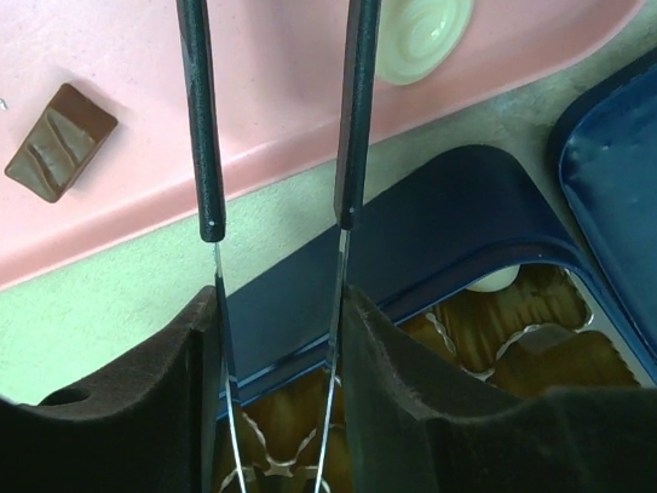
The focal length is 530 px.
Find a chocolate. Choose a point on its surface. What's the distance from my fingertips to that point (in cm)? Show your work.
Where the fingertips would meet: pixel (281, 295), depth ~ 15.0 cm
Chocolate: pixel (68, 135), depth ~ 16.3 cm
Ahead = object depth - fingertip depth = 16.3 - 15.0 = 1.3 cm
Right of the fingertips ~ -6.7 cm
Down from the fingertips ~ -4.8 cm
Straight-line distance = sqrt(ahead**2 + right**2 + down**2) = sqrt(1.3**2 + (-6.7)**2 + (-4.8)**2) = 8.3 cm
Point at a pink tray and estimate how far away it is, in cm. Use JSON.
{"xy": [4, 19], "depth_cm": 15.5}
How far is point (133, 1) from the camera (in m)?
0.152
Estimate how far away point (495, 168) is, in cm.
16.3
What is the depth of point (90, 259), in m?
0.216
